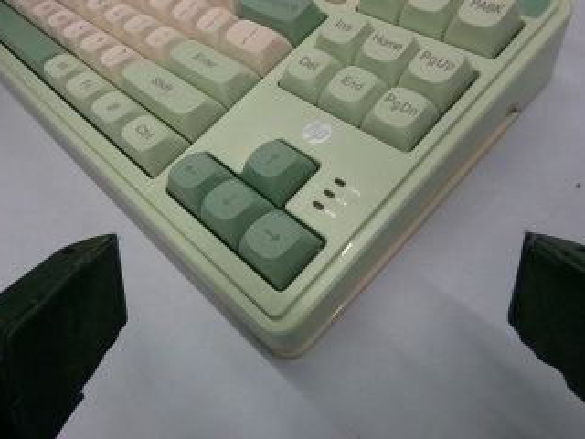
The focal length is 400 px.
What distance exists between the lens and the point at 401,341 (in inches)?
4.67

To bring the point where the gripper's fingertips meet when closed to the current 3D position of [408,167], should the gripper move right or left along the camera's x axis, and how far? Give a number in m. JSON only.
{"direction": "right", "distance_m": 0.029}

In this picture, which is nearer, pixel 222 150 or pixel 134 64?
pixel 222 150

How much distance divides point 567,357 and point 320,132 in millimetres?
89

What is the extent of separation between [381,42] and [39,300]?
12.5 centimetres

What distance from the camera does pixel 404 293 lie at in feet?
0.41

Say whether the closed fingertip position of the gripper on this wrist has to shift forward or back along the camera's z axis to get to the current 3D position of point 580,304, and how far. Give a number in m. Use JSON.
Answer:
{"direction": "back", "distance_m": 0.042}

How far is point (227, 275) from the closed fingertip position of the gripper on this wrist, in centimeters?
2.6

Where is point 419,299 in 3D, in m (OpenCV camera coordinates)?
(0.039, 0.025, 0.124)

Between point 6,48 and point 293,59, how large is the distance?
0.531 ft

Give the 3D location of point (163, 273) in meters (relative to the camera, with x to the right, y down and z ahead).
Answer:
(-0.047, 0.019, 0.142)

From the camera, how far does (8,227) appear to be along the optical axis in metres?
0.17

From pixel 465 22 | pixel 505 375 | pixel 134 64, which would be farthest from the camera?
pixel 134 64

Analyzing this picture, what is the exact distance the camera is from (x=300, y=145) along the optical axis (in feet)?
0.43

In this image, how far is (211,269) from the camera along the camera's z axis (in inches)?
4.60

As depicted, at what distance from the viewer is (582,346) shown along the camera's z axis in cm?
7.1

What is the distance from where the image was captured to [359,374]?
116 mm

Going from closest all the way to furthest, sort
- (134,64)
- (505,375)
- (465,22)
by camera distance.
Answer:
(505,375) < (465,22) < (134,64)

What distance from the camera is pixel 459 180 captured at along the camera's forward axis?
0.14 meters

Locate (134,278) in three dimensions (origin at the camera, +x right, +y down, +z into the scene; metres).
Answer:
(-0.058, 0.022, 0.143)

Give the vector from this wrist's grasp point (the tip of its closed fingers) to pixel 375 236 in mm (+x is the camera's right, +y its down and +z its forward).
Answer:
(18, -2, 1)

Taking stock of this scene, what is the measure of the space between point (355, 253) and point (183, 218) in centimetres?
5.5

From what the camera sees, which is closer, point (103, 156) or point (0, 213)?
point (103, 156)

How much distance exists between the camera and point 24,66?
0.615ft

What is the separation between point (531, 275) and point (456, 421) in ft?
0.16

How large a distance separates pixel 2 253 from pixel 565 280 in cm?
19.0
